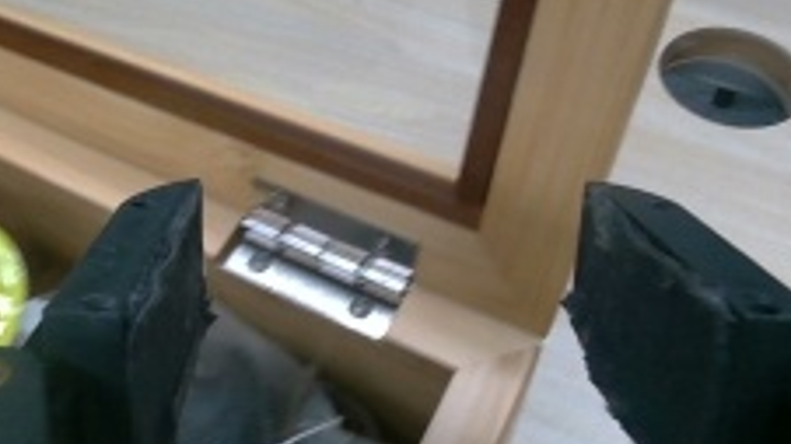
> the hinge at (313, 253), width
Measure in centimeters. Format: JSON
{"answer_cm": 2.0}
> Determine whether the lid at (383, 19) or the hinge at (313, 253) is closer to the camera. Format: JSON
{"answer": "hinge"}
> Estimate the physical length of the hinge at (313, 253) from the picture. Measure in centimeters. Format: JSON
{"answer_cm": 3.8}
> I want to know how far the hinge at (313, 253) is from the lid at (383, 19). Measure in centimeters. Format: JSON
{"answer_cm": 17.2}
